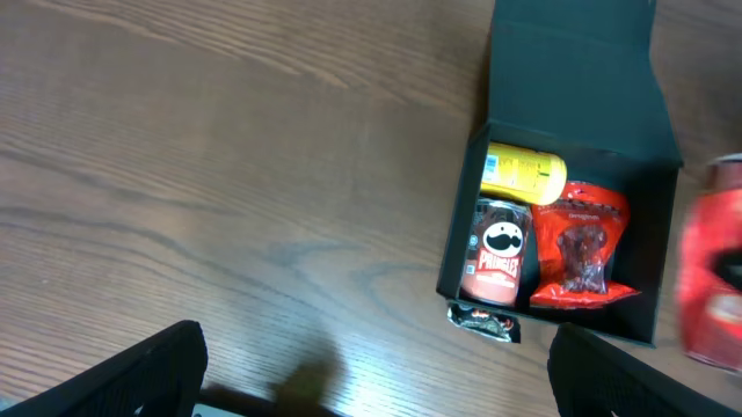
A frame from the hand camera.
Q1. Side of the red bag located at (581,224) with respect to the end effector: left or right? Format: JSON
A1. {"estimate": "right"}

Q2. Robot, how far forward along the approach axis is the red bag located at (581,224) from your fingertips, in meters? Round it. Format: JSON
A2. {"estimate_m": 0.28}

